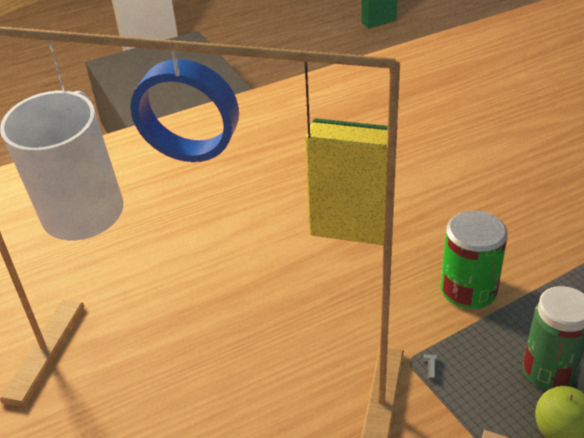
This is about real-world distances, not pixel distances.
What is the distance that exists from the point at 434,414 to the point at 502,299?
0.204m

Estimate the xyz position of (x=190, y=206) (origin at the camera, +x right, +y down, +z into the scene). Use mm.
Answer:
(-152, -19, 1167)

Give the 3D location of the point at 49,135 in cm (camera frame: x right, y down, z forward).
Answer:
(-22.1, -7.6, 71.0)

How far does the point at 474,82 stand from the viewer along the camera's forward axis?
1391 mm

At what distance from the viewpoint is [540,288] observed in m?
0.998

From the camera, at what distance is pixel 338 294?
101.4 cm

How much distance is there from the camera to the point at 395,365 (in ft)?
2.973

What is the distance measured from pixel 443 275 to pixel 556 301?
18.1cm

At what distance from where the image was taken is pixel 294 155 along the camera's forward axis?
1.249 metres

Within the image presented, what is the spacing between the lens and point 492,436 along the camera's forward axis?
0.809 meters

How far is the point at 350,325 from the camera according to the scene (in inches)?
38.27

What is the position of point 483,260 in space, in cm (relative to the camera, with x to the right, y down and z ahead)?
(23.0, 5.0, 91.8)

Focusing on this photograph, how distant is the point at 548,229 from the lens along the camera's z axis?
42.73 inches

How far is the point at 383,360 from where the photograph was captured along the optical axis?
0.814m

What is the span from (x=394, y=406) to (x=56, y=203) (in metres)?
0.433

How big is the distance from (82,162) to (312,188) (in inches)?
7.77
